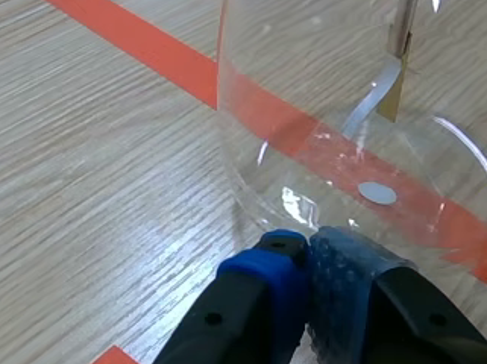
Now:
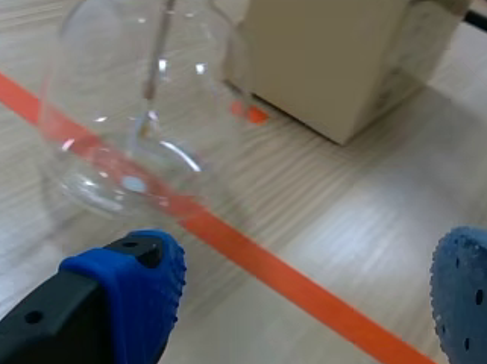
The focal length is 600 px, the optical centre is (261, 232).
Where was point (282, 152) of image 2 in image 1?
out of view
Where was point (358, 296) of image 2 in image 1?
out of view
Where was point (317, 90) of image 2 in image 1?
out of view
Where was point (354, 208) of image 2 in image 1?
out of view
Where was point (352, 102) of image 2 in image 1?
out of view
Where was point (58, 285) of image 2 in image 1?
on the gripper
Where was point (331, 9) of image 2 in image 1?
out of view
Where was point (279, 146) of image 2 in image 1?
out of view
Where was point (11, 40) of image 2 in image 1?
out of view
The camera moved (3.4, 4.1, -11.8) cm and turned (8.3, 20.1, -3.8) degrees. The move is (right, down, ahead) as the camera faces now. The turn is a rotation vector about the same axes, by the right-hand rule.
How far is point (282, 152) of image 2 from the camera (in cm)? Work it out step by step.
In image 1: out of view, so can't triangulate
Depth: about 36.8 cm
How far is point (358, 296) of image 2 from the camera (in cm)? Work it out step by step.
In image 1: out of view, so can't triangulate
Depth: about 28.9 cm
